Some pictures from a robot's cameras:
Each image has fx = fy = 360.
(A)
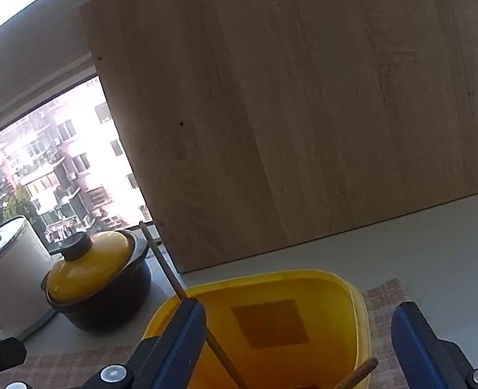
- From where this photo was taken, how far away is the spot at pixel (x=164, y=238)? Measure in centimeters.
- 50.4 cm
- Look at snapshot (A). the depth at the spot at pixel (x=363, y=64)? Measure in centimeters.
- 39.5 cm
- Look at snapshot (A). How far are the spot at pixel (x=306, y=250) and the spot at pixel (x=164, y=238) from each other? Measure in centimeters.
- 20.3 cm
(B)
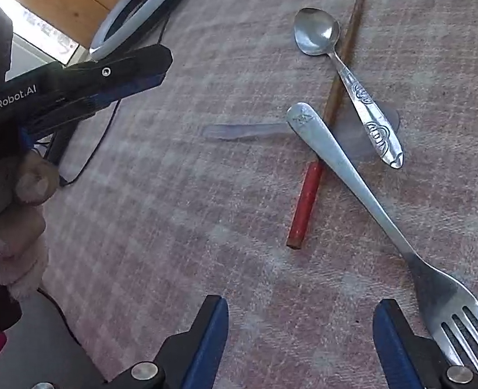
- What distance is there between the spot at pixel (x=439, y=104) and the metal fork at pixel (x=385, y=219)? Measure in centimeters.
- 6.8 cm
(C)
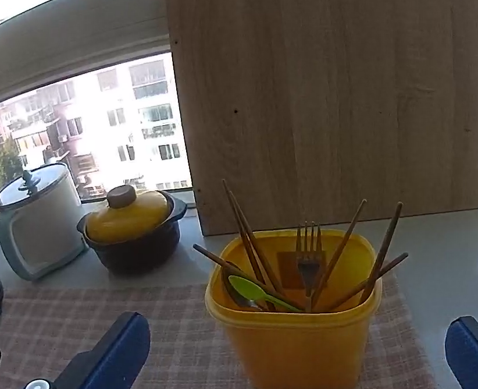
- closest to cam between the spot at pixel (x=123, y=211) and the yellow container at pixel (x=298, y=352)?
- the yellow container at pixel (x=298, y=352)
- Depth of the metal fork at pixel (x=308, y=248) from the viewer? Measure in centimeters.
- 34.4 cm
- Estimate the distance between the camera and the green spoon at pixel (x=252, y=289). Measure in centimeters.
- 30.8 cm
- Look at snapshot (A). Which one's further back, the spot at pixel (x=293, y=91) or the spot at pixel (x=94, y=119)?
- the spot at pixel (x=94, y=119)
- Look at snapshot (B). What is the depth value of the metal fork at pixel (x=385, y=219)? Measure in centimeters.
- 15.7 cm
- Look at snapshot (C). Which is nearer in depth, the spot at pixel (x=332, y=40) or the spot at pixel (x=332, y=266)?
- the spot at pixel (x=332, y=266)
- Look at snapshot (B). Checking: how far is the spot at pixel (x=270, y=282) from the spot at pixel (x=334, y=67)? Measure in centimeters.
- 13.9 cm
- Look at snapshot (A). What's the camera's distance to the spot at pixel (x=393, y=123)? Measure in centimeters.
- 41.7 cm
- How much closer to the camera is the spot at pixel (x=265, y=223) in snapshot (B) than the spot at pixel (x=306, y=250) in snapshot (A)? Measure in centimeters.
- 26.8 cm
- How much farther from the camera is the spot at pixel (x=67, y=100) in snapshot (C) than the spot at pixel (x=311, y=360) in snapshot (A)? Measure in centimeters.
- 40.5 cm
